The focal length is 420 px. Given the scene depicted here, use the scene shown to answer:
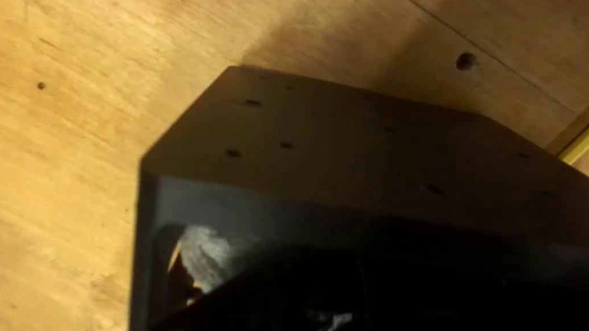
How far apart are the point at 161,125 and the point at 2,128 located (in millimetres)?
94

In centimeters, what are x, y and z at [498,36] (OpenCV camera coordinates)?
(9.9, -6.3, 20.2)

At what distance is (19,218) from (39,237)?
16 mm

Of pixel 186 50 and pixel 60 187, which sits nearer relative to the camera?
pixel 186 50

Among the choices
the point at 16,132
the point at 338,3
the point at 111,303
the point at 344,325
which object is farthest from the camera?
the point at 111,303

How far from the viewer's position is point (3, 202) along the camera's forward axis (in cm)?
26.1

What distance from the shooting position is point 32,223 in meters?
0.264

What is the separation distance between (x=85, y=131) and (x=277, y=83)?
0.119 m

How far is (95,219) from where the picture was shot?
25.9 centimetres

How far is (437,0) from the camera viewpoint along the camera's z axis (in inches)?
7.83

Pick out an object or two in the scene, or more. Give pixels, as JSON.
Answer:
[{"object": "cloth", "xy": [206, 256]}]

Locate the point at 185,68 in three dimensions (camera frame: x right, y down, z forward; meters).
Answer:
(-0.058, -0.051, 0.222)

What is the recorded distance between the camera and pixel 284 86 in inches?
7.55

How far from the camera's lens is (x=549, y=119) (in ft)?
0.701

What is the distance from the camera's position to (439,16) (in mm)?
201

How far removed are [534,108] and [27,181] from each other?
28.7 centimetres

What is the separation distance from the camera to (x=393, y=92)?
0.216 metres

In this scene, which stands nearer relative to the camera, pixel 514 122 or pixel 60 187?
pixel 514 122
